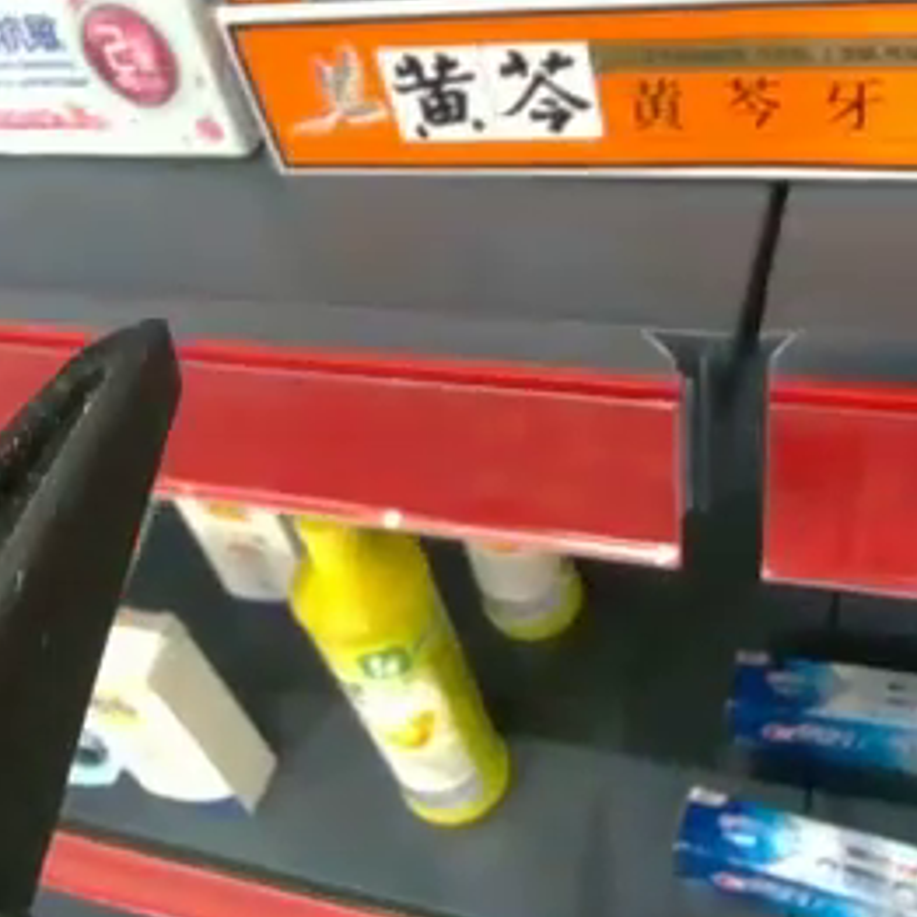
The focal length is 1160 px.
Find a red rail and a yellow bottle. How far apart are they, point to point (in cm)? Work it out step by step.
Red rail: at (393, 435), depth ≈ 25.1 cm
Yellow bottle: at (393, 663), depth ≈ 49.8 cm
Gap across the image ≈ 10.3 cm
Depth gap = 49.8 - 25.1 = 24.7 cm
Straight-line distance = sqrt(gap across the image^2 + depth gap^2) = sqrt(10.3^2 + 24.7^2) = 26.8 cm
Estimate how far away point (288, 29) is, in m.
0.265
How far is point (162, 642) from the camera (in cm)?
54.8
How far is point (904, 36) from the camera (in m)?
0.224
